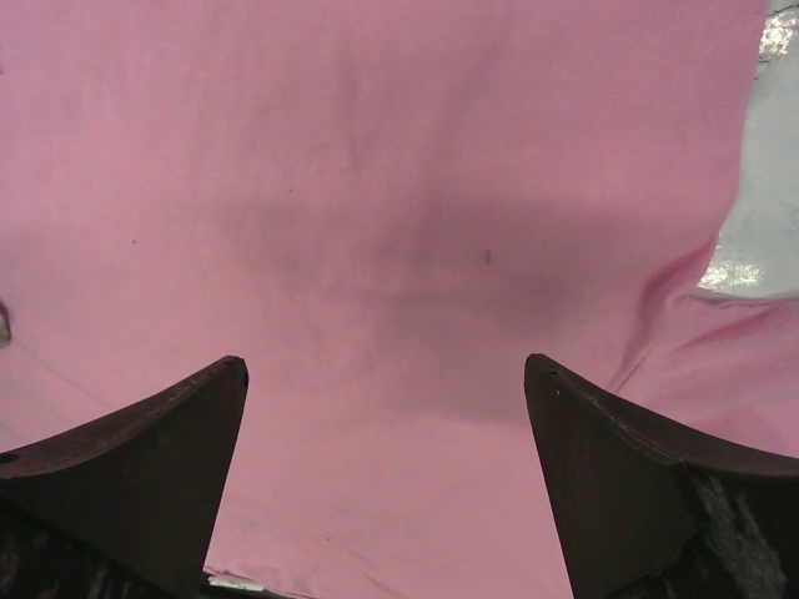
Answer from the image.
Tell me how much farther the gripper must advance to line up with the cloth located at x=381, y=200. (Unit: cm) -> 7.0 cm in the pointing direction.
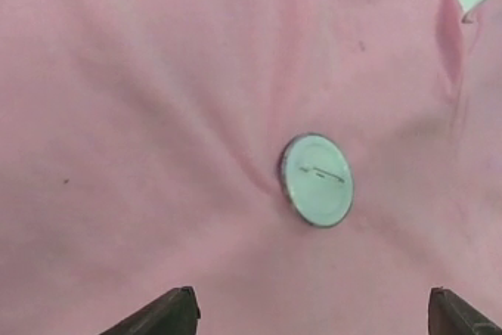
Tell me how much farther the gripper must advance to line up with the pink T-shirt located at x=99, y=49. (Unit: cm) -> 9.3 cm in the pointing direction.
